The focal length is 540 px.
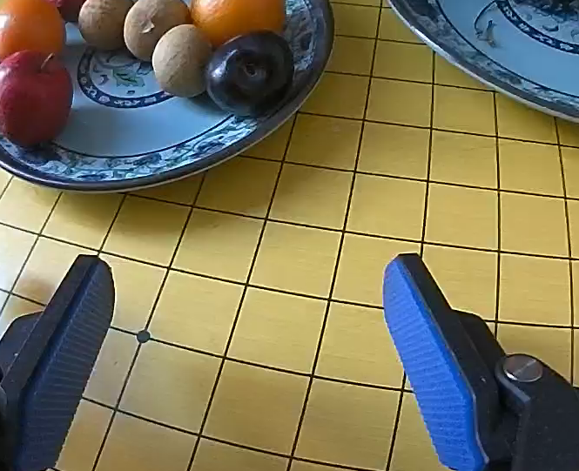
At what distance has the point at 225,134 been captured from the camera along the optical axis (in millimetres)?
172

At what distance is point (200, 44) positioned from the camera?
0.169m

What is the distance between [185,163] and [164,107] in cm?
3.7

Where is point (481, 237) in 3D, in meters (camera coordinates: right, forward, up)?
(0.058, 0.156, -0.002)

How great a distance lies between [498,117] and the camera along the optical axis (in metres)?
0.179

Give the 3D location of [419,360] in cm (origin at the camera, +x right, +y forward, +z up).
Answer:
(2.5, 10.0, -2.5)

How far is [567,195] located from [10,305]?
0.181m

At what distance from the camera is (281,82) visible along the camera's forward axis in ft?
0.529

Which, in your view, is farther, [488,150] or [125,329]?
[488,150]

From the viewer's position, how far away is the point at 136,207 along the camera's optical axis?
0.551ft

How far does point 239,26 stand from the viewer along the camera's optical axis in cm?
17.6

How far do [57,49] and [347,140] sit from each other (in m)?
0.118

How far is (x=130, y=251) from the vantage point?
0.524ft

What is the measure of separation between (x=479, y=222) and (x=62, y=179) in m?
0.129

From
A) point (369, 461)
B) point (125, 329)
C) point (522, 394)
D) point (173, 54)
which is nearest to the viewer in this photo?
point (522, 394)

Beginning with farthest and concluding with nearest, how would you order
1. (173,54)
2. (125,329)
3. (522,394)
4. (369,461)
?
(173,54) > (125,329) > (369,461) > (522,394)

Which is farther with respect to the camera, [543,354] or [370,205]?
[370,205]

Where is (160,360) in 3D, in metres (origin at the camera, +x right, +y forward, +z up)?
(-0.034, 0.142, -0.035)

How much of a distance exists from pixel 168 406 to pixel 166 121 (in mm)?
97

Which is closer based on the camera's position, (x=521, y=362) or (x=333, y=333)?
(x=521, y=362)

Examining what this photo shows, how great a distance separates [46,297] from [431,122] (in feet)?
0.457

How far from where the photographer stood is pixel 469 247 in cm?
15.4

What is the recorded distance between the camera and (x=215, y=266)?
156 millimetres
